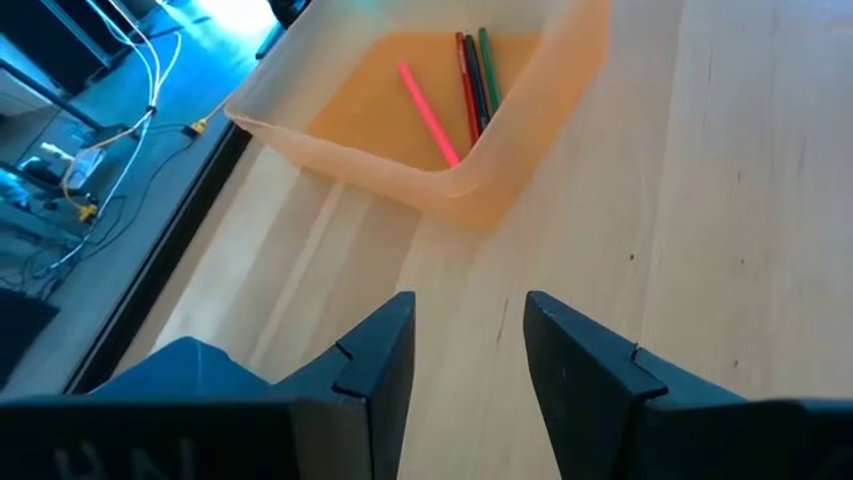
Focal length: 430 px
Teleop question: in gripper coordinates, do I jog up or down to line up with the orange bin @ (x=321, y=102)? For pointing at the orange bin @ (x=321, y=102), the required vertical shift in the end effector's frame is up.
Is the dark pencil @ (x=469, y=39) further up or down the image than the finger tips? The dark pencil @ (x=469, y=39) is further up in the image.
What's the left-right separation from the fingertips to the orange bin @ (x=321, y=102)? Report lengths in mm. Measured sideways from the fingers, the position of the orange bin @ (x=321, y=102) is 115 millimetres to the left.
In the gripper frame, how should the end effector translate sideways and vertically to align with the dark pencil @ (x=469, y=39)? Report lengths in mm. To center the dark pencil @ (x=469, y=39) on the tool axis, the gripper moves 22 millimetres to the right and 94 millimetres up.
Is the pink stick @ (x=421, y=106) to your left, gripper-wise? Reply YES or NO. YES
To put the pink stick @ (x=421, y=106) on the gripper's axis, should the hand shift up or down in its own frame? In the gripper frame, pointing straight at the pink stick @ (x=421, y=106) requires the gripper to move up.
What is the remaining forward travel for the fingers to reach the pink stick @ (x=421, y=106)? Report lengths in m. The fingertips would draw level with the pink stick @ (x=421, y=106) after a forward move of 0.264 metres.
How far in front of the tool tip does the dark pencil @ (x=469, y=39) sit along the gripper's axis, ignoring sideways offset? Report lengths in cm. Projected onto the approach axis, the distance from the fingertips to the dark pencil @ (x=469, y=39) comes to 29.7 centimetres.
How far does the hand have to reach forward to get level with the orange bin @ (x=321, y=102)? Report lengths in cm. The forward offset of the orange bin @ (x=321, y=102) from the gripper's fingertips along the gripper's pointing direction is 33.5 centimetres.
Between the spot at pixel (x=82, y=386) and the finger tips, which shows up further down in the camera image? In the camera image, the spot at pixel (x=82, y=386) appears further down.
